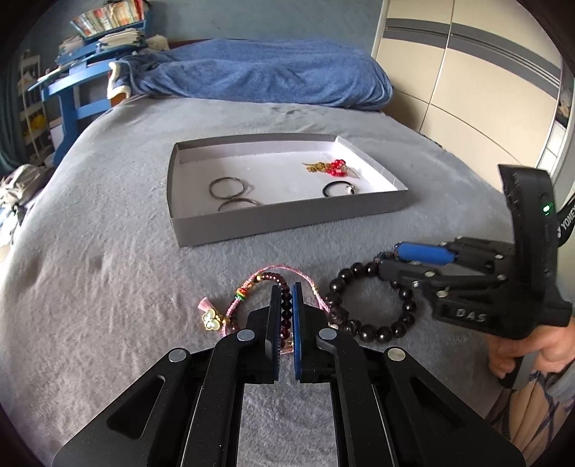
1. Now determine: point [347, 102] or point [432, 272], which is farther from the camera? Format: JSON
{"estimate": "point [347, 102]"}
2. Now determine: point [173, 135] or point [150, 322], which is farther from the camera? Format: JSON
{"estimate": "point [173, 135]"}
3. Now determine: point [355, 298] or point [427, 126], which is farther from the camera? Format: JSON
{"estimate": "point [427, 126]"}
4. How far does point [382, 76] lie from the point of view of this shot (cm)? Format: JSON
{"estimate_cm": 86.1}
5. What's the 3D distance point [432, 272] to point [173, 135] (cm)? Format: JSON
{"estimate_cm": 49.7}
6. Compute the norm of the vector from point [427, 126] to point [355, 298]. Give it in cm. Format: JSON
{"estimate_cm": 165.4}
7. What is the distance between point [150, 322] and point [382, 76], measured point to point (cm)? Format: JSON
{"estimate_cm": 131.8}
